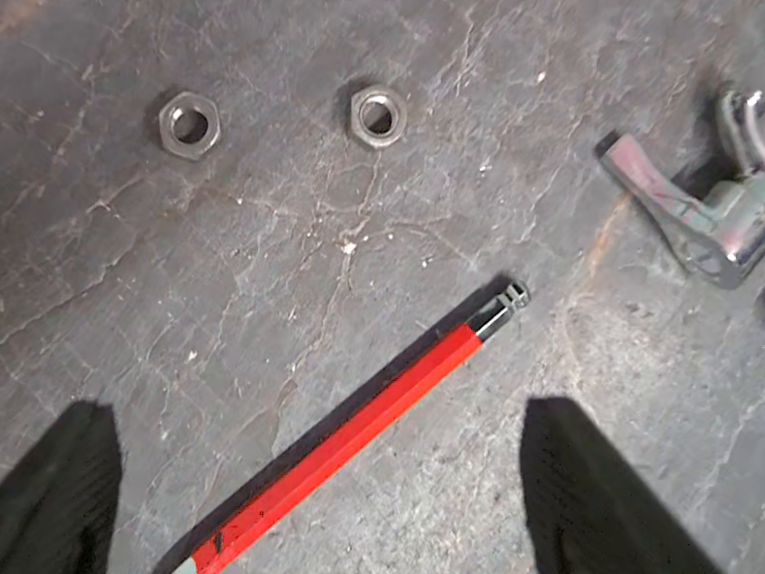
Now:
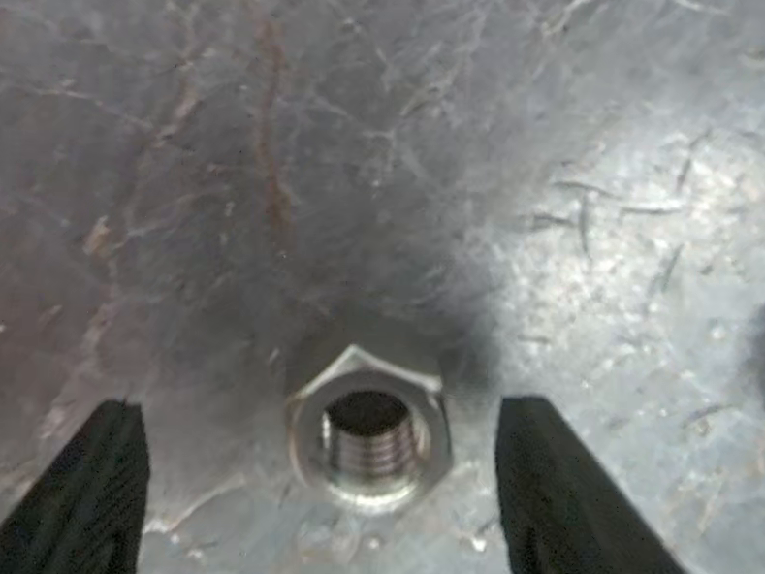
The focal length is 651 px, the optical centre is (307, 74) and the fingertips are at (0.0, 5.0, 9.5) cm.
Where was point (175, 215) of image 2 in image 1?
[120, 63]
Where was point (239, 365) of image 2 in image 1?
[141, 124]
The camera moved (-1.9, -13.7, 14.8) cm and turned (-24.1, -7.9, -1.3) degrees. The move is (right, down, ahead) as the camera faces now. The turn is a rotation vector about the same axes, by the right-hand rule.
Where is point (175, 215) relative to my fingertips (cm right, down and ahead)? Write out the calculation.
Same point in image 1: (120, 63)
Lens distortion: small
Corrected for the turn = (120, 63) rotated by (24.1, 7.9, 1.3) degrees = (205, -230)
Shift in y = -230 - 215 = -445 px
Pixels from centre = -230 - 74 = -304 px
Depth = (focal length * move down - pixels from centre * move ahead) / shift = (651 * (-13.7) - (-304) * 14.8) / (-445) = (-8918.7 - (-4499.2)) / (-445) = -4419.5 / (-445) = 9.9 cm
Right of the camera: about -2.0 cm
Down from the camera: about 2.0 cm
From the fingertips = (right, down, depth) - fingertips = (-2.0, 2.0, 9.9) - (0.0, 5.0, 9.5) = (-2.0, -3.0, 0.4) cm
Between the fingers? no
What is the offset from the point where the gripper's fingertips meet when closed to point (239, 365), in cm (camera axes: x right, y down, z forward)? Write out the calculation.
Same point in image 1: (141, 124)
Lens distortion: small
Corrected for the turn = (141, 124) rotated by (24.1, 7.9, 1.3) degrees = (230, -160)
Shift in y = -160 - 365 = -525 px
Pixels from centre = -160 - 74 = -234 px
Depth = (focal length * move down - pixels from centre * move ahead) / shift = (651 * (-13.7) - (-234) * 14.8) / (-525) = (-8918.7 - (-3463.2)) / (-525) = -5455.5 / (-525) = 10.4 cm
Right of the camera: about -1.1 cm
Down from the camera: about 4.4 cm
From the fingertips = (right, down, depth) - fingertips = (-1.1, 4.4, 10.4) - (0.0, 5.0, 9.5) = (-1.1, -0.6, 0.9) cm
Between the fingers? maybe
